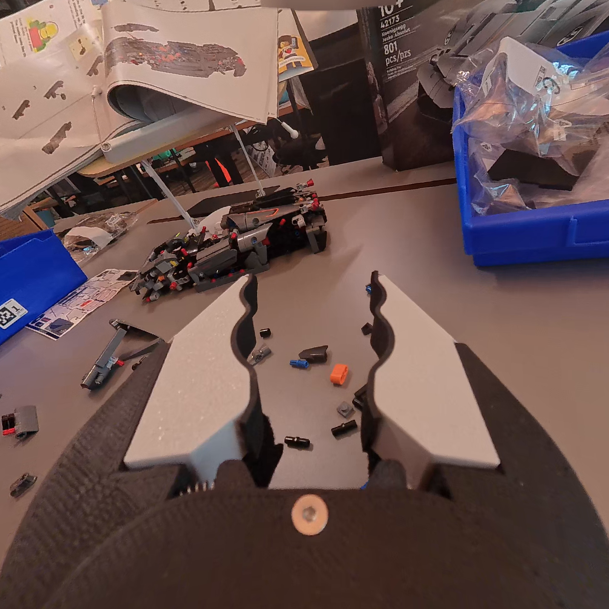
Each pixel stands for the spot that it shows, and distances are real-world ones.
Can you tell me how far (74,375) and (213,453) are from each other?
14.66 inches

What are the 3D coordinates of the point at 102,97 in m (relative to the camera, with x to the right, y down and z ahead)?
(-0.279, -0.286, 0.431)

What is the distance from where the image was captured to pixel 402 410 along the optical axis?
2.78 inches

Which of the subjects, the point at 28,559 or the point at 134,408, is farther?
the point at 134,408

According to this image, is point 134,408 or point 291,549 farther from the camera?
point 134,408

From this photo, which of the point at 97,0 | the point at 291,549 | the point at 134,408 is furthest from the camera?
the point at 97,0

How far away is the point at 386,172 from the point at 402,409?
51.4cm

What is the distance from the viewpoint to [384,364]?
83 millimetres

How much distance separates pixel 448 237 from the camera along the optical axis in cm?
30.7

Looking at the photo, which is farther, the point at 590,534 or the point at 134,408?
the point at 134,408

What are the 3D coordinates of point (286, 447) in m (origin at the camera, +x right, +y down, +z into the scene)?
(-0.011, 0.091, 0.193)

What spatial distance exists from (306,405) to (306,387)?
1.5 centimetres

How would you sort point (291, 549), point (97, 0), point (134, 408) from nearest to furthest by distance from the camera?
1. point (291, 549)
2. point (134, 408)
3. point (97, 0)

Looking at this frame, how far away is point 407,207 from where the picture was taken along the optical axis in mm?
388

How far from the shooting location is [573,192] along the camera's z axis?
234 mm

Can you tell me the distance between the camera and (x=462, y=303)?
0.23 m

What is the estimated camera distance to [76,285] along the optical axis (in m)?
0.58

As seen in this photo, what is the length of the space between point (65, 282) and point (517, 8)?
0.76 m

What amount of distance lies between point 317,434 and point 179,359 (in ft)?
0.44

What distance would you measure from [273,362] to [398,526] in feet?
0.70

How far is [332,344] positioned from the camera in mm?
249

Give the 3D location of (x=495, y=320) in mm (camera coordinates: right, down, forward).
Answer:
(136, 12, 211)

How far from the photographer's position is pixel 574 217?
7.41 inches
